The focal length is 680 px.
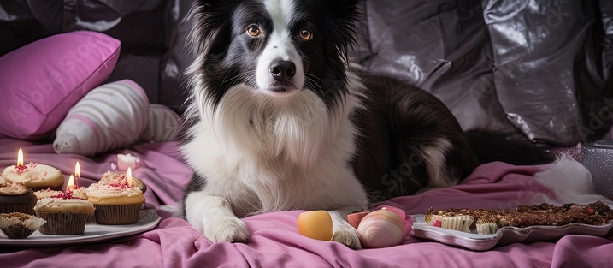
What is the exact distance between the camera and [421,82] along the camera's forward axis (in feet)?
12.6

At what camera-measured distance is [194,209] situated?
220cm

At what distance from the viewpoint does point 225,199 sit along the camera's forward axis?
7.64ft

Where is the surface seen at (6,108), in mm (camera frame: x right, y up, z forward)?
(-1479, 126, 3318)

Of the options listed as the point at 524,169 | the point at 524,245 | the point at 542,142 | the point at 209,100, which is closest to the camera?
the point at 524,245

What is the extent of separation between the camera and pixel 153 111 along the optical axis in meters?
3.68

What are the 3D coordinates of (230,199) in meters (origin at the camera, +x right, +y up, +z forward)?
(-0.27, -0.23, 2.38)

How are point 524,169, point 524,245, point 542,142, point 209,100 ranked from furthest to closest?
point 542,142, point 524,169, point 209,100, point 524,245

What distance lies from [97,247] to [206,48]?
850mm

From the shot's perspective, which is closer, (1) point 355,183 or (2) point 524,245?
(2) point 524,245

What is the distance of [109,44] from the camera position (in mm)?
3495

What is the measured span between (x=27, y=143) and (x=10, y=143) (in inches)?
3.3

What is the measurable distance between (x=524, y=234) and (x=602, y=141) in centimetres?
122

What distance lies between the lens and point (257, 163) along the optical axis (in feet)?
7.82

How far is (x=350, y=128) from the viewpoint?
2.63 metres

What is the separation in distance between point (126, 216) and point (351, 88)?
96cm

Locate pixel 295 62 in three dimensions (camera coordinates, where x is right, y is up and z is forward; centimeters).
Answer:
(-4, 22, 213)

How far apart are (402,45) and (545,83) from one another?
0.79 metres

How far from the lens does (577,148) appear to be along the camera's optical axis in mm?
3356

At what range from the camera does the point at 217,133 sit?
7.78ft

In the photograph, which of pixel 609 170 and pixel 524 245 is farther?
pixel 609 170

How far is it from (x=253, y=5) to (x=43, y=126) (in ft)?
5.14

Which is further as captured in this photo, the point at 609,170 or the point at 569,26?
the point at 569,26
